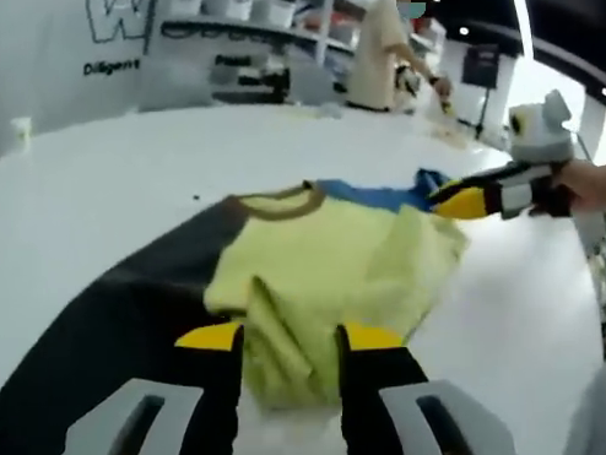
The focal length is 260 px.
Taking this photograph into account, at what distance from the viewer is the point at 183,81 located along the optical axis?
1406 mm

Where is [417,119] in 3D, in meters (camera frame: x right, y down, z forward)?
(0.761, -0.691, 1.488)

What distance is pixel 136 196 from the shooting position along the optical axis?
0.289 meters

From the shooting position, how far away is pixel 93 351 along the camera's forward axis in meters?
0.124

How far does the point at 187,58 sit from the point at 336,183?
94.86 inches

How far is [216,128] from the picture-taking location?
58.2 cm

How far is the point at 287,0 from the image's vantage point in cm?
212.5

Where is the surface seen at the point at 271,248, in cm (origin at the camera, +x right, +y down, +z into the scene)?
(-3.0, 2.0, 25.3)

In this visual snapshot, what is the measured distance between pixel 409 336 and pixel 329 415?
0.317 ft

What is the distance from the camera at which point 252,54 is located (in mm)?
2287

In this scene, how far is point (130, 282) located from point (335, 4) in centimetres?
316.5

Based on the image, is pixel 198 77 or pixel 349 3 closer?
pixel 198 77

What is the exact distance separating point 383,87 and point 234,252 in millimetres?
1402

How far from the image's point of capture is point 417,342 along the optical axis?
0.621 ft

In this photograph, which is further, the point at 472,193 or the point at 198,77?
the point at 198,77

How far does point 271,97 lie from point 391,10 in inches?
53.78

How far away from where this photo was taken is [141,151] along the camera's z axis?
41.3cm

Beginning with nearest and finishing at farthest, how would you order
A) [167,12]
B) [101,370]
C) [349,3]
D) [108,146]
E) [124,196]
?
[101,370] < [124,196] < [108,146] < [167,12] < [349,3]

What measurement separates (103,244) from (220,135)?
40.0cm

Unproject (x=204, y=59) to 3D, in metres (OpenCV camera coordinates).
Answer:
(-0.943, -1.616, 2.011)

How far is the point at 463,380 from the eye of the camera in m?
0.157

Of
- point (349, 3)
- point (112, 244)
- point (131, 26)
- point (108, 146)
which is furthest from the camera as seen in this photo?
point (349, 3)

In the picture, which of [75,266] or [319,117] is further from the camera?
[319,117]
